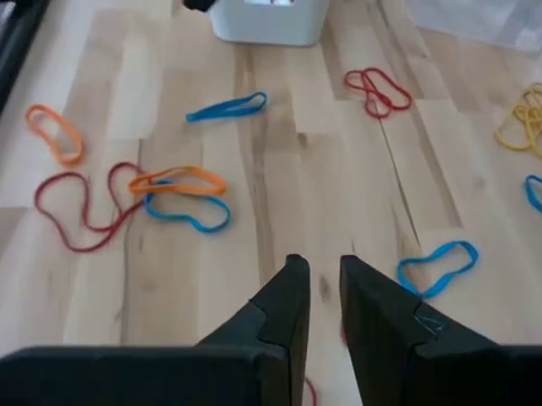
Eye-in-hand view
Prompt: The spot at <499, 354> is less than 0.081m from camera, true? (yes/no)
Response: Yes.

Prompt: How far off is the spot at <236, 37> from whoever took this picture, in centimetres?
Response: 41.3cm.

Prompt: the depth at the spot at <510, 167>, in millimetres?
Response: 337mm.

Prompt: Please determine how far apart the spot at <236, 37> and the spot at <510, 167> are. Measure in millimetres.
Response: 318mm.

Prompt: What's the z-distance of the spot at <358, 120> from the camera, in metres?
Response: 0.363m.

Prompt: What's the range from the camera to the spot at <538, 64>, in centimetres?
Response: 42.4cm.

